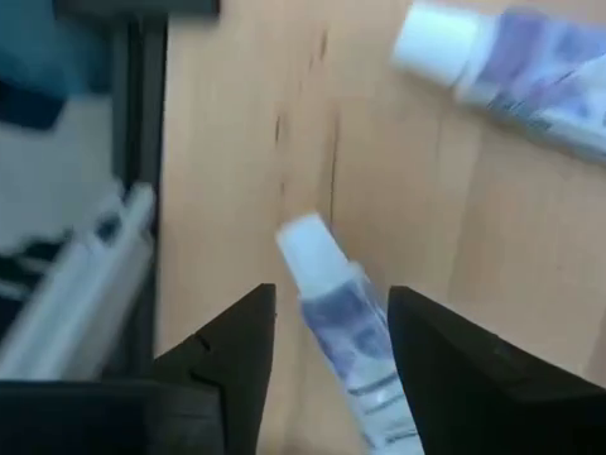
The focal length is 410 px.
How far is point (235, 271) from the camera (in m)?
0.145
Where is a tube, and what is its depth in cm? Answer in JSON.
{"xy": [602, 90], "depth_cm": 9.6}
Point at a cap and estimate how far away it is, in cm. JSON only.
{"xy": [437, 38], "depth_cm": 9.8}
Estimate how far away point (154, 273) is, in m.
0.154
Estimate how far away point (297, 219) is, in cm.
13.6
